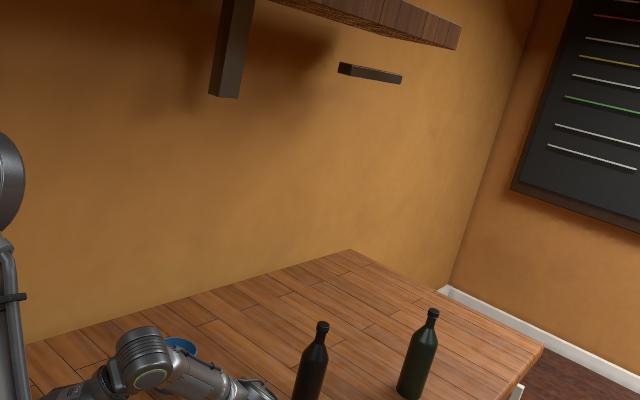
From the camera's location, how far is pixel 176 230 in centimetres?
181.8

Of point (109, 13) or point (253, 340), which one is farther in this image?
point (253, 340)

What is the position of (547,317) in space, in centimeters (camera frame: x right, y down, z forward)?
(172.7, 89.2, 395.5)

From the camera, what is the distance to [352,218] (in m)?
2.759

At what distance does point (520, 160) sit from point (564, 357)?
1.492 metres

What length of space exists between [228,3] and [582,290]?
3402 mm

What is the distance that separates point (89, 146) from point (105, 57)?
0.817 feet

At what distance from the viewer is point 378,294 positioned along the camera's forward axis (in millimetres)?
2007

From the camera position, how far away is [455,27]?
187.0cm

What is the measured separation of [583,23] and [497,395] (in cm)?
297.3

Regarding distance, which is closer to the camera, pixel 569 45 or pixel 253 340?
pixel 253 340

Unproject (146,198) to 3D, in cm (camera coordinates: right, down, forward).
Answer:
(-55.6, -0.5, 167.0)

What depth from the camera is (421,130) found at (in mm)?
3034

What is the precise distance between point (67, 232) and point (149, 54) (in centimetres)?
56.3

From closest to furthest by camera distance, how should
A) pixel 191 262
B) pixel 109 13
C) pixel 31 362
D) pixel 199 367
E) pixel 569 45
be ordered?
pixel 199 367
pixel 31 362
pixel 109 13
pixel 191 262
pixel 569 45

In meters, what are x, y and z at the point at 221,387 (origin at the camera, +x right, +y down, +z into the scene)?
(-0.178, 0.339, 0.941)

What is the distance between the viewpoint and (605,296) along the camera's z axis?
370.1 centimetres

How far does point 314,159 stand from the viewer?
2.309 metres

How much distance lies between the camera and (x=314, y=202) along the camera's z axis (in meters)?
2.427

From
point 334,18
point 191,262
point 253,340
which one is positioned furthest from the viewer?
point 191,262

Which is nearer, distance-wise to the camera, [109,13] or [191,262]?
[109,13]

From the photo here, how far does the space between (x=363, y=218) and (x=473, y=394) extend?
143.8cm

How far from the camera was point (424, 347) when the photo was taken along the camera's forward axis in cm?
136.4
